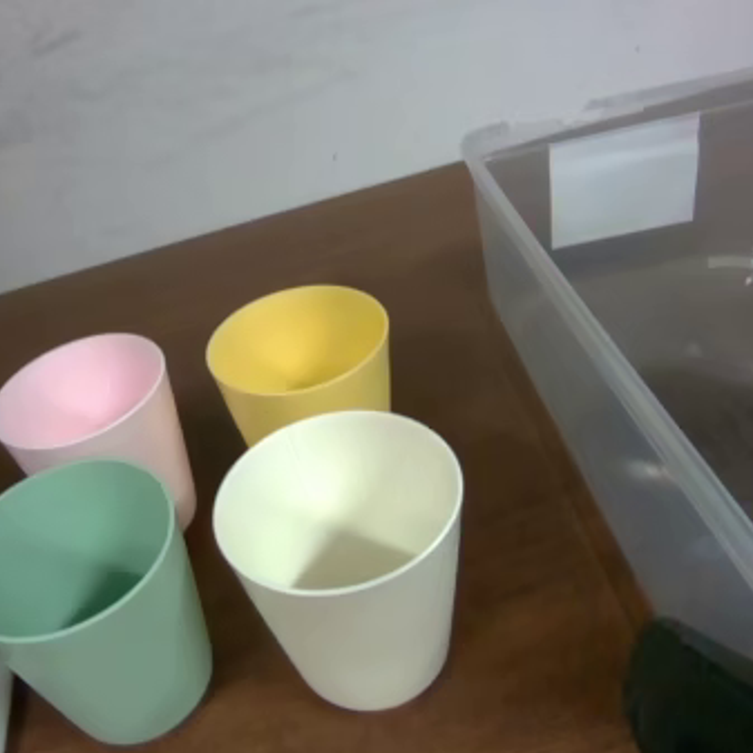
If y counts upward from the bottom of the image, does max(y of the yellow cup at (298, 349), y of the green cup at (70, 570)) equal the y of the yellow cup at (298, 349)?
yes
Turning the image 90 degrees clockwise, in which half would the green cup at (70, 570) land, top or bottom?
top
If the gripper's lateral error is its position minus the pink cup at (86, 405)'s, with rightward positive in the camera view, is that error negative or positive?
positive
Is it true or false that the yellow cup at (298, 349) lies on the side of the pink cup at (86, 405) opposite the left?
true
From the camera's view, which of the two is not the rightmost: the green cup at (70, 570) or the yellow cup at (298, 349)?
the green cup
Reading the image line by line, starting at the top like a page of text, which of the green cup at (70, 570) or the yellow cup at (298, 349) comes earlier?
the yellow cup
